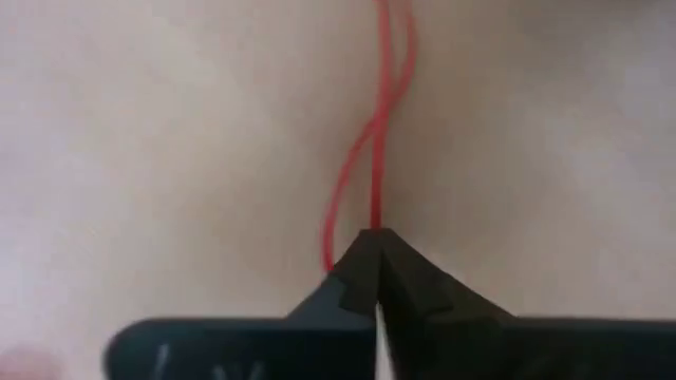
**If I'm looking through this camera, how far away is the spot at pixel (121, 158)?**
10.1 centimeters

**If I'm looking through this camera, how far away is the spot at pixel (93, 68)?**
9.7 centimeters

**If I'm looking through this camera, how far away is the spot at pixel (604, 140)?**
10.0 centimeters

**If I'm looking through this camera, how far away is the spot at pixel (319, 140)?**
10.0 centimeters

**If I'm looking through this camera, how far away is the spot at pixel (530, 34)?**
9.5 centimeters

**If I'm looking through this camera, how far away is the spot at pixel (243, 303)?**
10.7 centimeters

**distance from camera to the spot at pixel (17, 80)?**
9.8 centimeters

